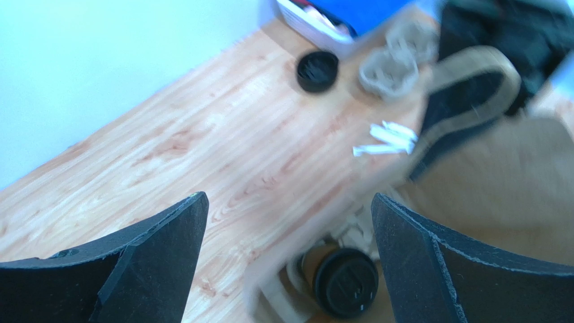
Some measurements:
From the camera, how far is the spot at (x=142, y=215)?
0.532 m
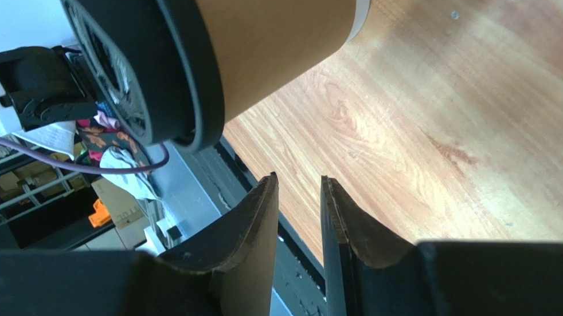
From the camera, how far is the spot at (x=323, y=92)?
0.213 m
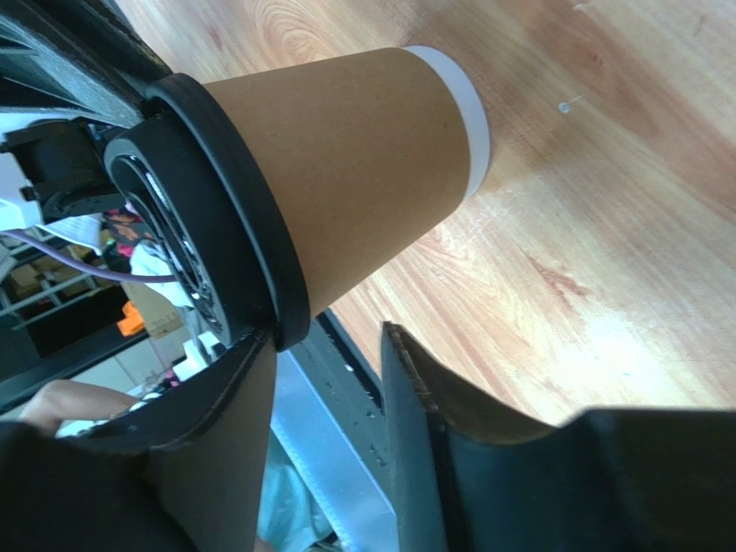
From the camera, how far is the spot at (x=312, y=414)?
0.571 m
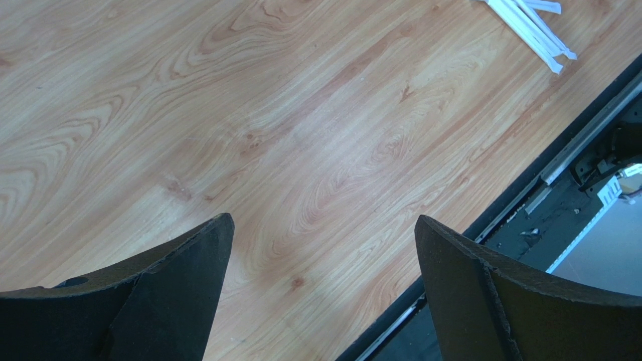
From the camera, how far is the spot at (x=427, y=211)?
0.429 m
